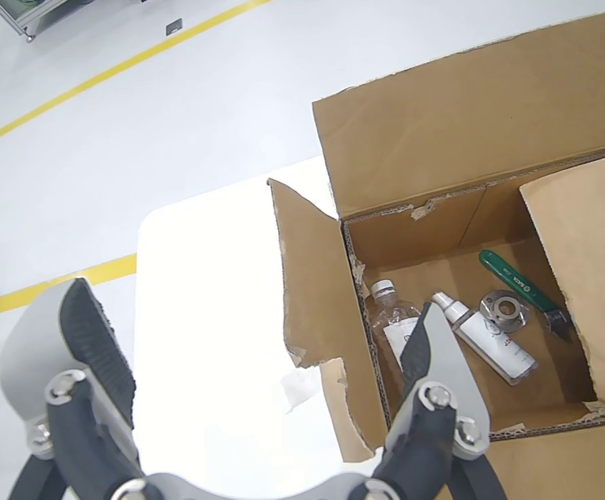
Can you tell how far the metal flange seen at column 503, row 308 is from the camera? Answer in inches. 17.4
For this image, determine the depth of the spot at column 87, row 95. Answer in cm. 201.7
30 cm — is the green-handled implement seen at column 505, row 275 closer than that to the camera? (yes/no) no
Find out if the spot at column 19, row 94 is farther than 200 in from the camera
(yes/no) no
